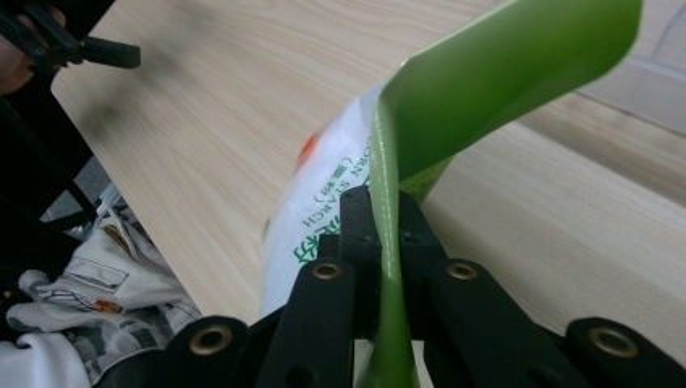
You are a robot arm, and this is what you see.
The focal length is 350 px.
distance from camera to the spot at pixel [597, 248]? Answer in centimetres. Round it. 18 centimetres.
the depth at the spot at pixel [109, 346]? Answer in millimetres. 287 millimetres.
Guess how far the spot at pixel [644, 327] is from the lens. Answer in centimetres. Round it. 16 centimetres.
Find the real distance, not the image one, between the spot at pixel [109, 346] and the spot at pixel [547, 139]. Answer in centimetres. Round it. 36 centimetres.
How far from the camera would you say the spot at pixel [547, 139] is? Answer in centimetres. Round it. 20 centimetres.
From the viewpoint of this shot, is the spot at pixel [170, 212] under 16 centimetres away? No.
